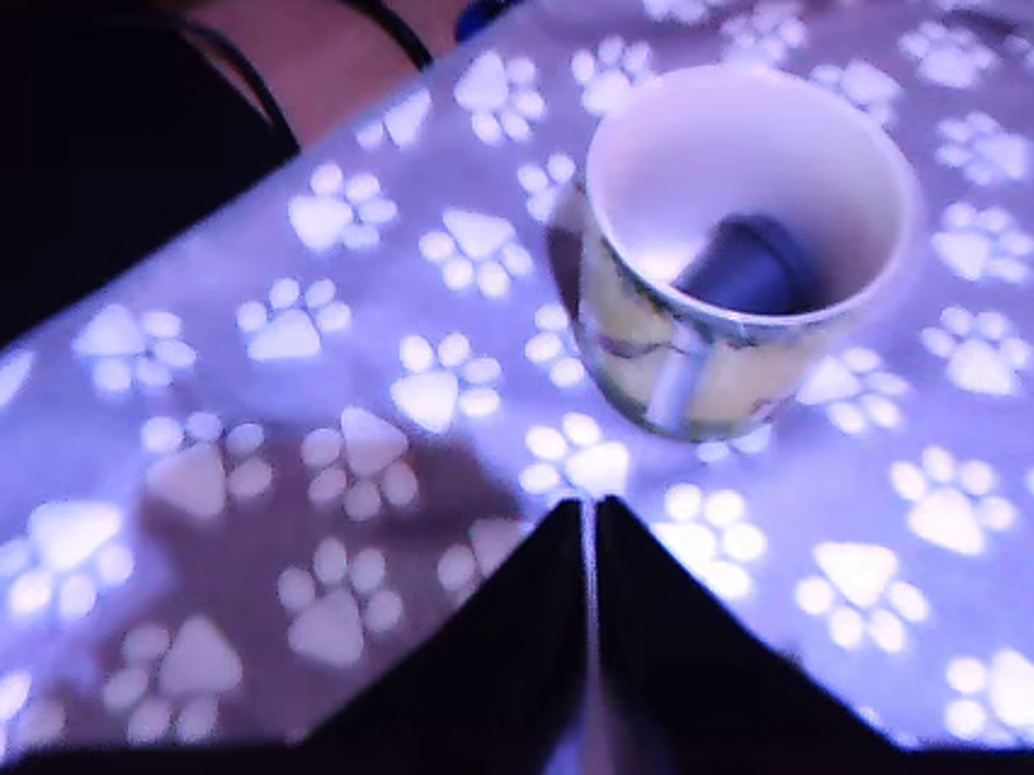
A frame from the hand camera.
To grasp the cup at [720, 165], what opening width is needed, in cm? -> To fit around the cup at [720, 165], the fingers should spread 10.2 cm.
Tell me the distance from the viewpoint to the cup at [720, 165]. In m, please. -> The z-distance from the camera to the cup at [720, 165] is 0.320 m.
